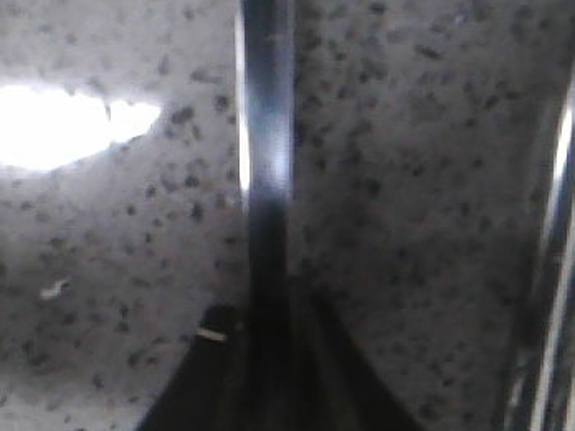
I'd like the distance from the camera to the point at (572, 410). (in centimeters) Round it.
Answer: around 13 cm
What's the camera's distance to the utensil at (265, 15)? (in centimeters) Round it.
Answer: around 11 cm
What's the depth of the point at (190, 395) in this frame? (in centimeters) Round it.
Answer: around 9 cm
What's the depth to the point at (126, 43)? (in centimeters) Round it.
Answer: around 11 cm
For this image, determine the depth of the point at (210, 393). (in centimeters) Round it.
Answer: around 9 cm
